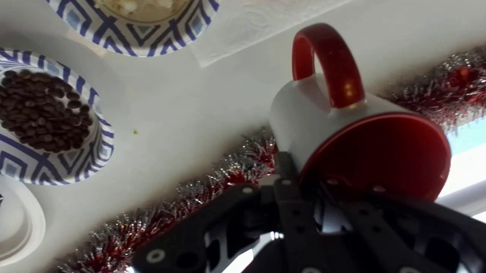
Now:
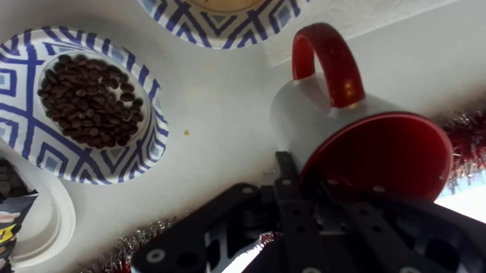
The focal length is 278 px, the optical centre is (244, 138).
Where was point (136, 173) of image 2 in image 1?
[89, 172]
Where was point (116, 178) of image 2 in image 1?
[72, 178]
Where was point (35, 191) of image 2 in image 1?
[1, 195]
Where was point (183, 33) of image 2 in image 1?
[108, 45]
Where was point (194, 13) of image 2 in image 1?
[119, 25]
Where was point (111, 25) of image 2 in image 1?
[48, 41]
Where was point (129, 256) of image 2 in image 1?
[99, 248]
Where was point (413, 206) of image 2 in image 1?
on the gripper
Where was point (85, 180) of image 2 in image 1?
[44, 182]
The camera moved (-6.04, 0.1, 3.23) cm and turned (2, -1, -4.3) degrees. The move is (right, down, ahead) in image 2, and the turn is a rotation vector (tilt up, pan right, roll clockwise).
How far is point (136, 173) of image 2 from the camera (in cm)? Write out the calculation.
Same point in image 1: (89, 172)
Lens distortion: small
With the camera's turn undone = (89, 172) rotated by (-2, 1, 4.3) degrees = (92, 170)
Parallax in x = 92 − 136 = -44 px
Pixels from centre = 92 − 244 = -152 px
Depth = (focal length × move right − pixels from centre × move ahead) / parallax = (278 × (-6.04) − (-152) × 3.23) / (-44) = (-1679.12 − (-490.96)) / (-44) = -1188.16 / (-44) = 27.0 cm
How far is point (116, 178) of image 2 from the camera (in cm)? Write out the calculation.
Same point in image 1: (72, 178)
Lens distortion: small
With the camera's turn undone = (72, 178) rotated by (-2, 1, 4.3) degrees = (75, 175)
Parallax in x = 75 − 116 = -41 px
Pixels from centre = 75 − 244 = -169 px
Depth = (focal length × move right − pixels from centre × move ahead) / parallax = (278 × (-6.04) − (-169) × 3.23) / (-41) = (-1679.12 − (-545.87)) / (-41) = -1133.25 / (-41) = 27.6 cm
